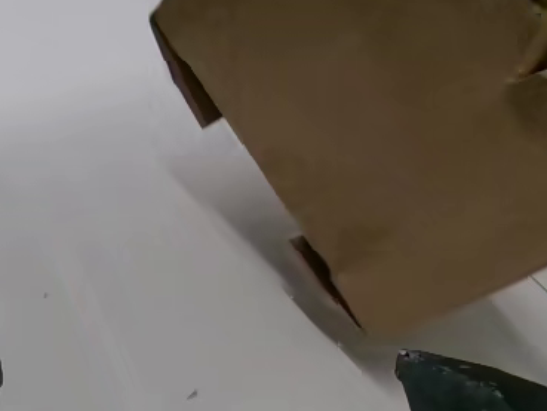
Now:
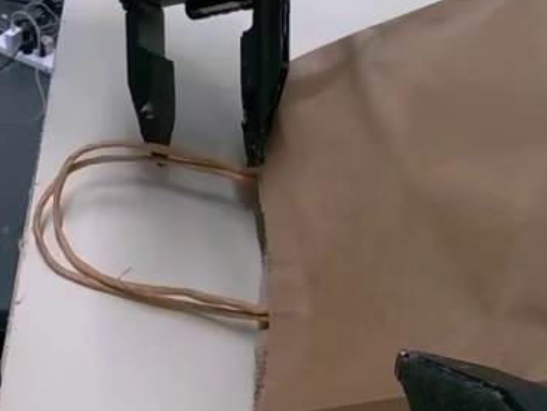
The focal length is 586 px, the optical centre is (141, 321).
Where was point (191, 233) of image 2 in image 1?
out of view
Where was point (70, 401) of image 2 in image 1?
out of view
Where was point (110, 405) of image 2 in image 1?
out of view
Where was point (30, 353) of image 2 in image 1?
out of view
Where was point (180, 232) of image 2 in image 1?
out of view
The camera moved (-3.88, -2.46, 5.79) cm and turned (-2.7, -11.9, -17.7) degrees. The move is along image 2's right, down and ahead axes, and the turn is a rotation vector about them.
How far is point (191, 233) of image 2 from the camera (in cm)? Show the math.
Same point in image 1: out of view, so can't triangulate
Depth by eye ≈ 26.4 cm
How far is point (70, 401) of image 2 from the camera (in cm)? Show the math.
Same point in image 1: out of view, so can't triangulate
Depth by eye ≈ 21.0 cm
